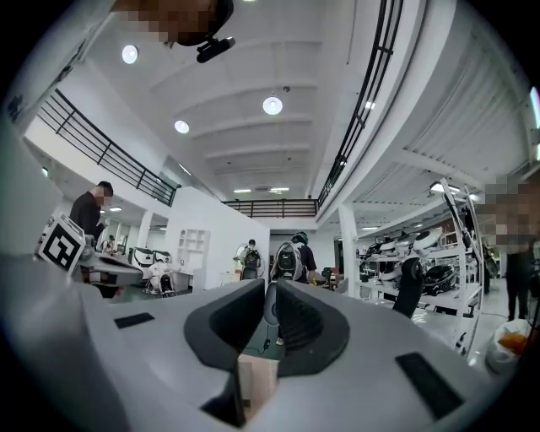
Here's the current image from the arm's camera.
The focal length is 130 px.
What's the range from the camera to the surface at (x=267, y=281)? Reply in plain English.
It's roughly 3.24 m from the lens.

Estimate how far from the lens the surface at (x=210, y=142) is. Reply in plain English.
Roughly 5.19 m.

I'd like to know how much farther the surface at (x=254, y=174) is than the surface at (x=317, y=104) from where the camera is. Reply in plain English.
3.92 m, approximately.

Could you check if the surface at (x=169, y=237) is closer to the camera than 1.8 m? True or false?
false

